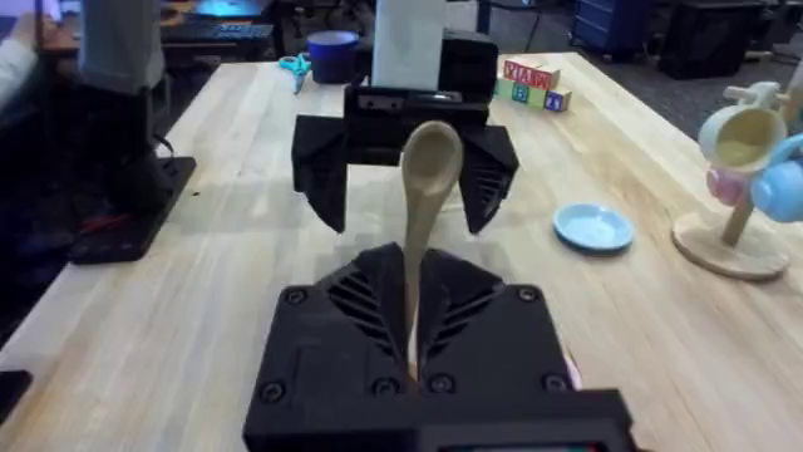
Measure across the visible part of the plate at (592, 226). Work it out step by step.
Real size ≈ 8.0 cm
Edge pixels: (553, 227), (631, 227)
Size in pixels = 631 − 553 = 78 px
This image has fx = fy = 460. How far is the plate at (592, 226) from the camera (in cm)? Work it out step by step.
Distance from the camera = focal length × real size / size in pixels = 460 × 8.0 / 78 = 47.2 cm
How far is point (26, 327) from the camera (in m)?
0.39
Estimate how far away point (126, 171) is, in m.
0.47
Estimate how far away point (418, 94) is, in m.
0.38
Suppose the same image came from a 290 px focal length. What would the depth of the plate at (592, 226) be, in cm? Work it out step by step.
Distance from the camera = focal length × real size / size in pixels = 290 × 8.0 / 78 = 29.7 cm
